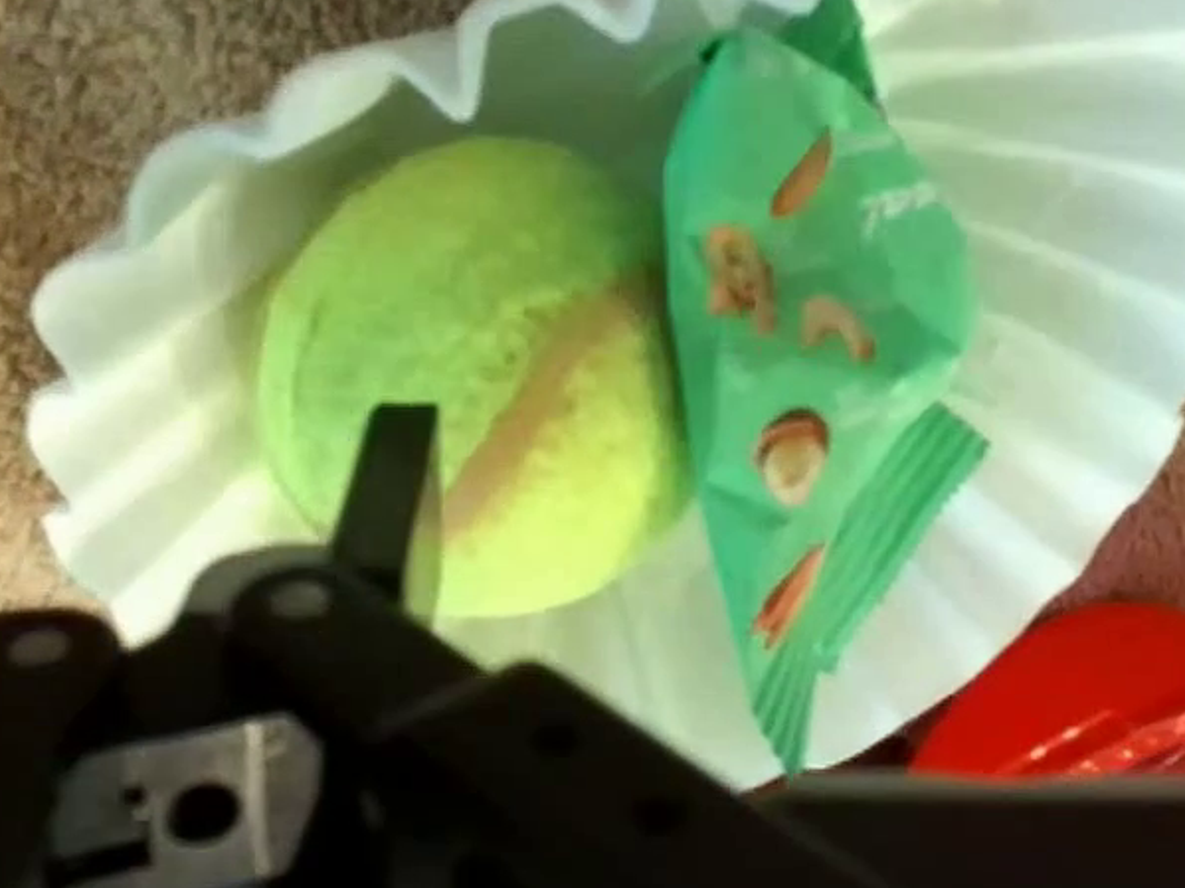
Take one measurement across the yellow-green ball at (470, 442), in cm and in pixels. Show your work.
Real size ~ 5.9 cm
Endpoints: (431, 149), (493, 615)
Apparent size = sqrt((493 - 431)**2 + (615 - 149)**2) = 470 px
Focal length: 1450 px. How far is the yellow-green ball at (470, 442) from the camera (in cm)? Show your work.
Distance from the camera = focal length * real size / apparent size = 1450 * 5.9 / 470 = 18.2 cm
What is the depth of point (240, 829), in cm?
11.6
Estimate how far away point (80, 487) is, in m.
0.180
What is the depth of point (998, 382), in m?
0.215
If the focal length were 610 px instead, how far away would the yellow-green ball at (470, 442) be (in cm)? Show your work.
Distance from the camera = focal length * real size / apparent size = 610 * 5.9 / 470 = 7.7 cm
